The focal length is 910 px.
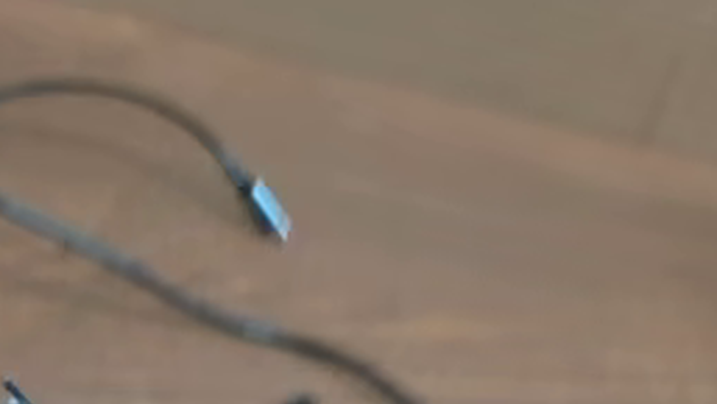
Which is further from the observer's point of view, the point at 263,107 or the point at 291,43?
the point at 291,43

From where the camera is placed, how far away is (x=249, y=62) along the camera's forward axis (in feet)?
1.97

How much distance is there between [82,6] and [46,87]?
0.12 meters

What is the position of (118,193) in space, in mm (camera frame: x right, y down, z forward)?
(-113, -5, 440)

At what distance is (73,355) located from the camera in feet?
1.14

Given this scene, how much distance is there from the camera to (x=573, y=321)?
44.8 cm

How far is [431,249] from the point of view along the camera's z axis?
469 mm

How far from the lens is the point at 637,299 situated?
48.1 centimetres

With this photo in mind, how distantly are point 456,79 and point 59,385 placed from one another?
0.39 m

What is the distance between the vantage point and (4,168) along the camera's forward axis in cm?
43.1

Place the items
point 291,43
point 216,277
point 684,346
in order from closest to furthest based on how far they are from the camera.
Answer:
1. point 216,277
2. point 684,346
3. point 291,43

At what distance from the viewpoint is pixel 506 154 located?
0.59 metres

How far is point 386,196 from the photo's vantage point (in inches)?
19.80

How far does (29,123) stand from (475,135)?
27.7 cm

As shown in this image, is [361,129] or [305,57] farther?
[305,57]

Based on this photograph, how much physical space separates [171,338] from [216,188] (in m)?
0.11

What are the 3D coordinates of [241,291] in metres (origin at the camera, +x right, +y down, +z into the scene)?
(-0.050, 0.038, 0.401)

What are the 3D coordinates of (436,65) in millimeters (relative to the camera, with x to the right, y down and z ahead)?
(56, -97, 637)

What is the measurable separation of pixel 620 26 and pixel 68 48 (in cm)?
36.8

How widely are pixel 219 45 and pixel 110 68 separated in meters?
0.09

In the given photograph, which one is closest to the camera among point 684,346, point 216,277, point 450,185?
point 216,277

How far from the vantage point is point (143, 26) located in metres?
0.60
